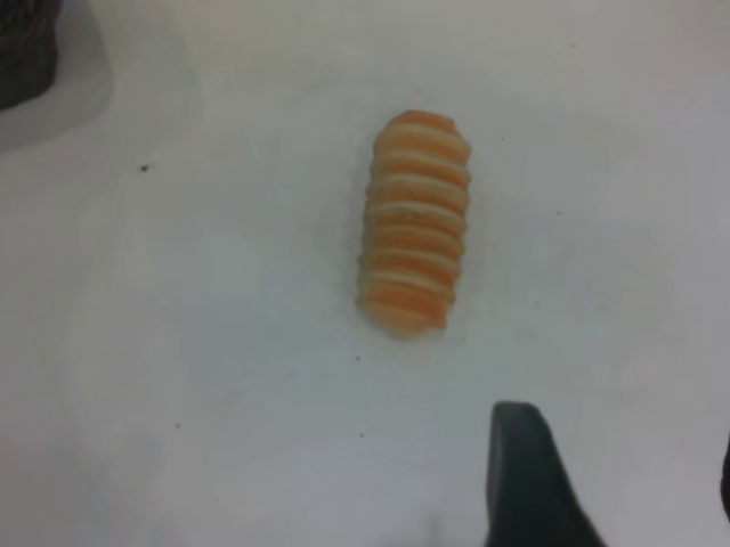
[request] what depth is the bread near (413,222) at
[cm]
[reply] 40.6
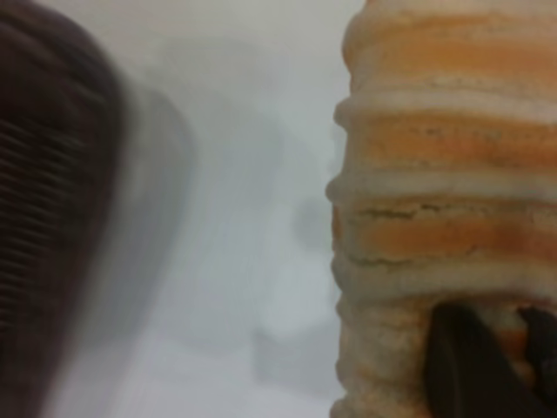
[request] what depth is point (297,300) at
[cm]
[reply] 26.7
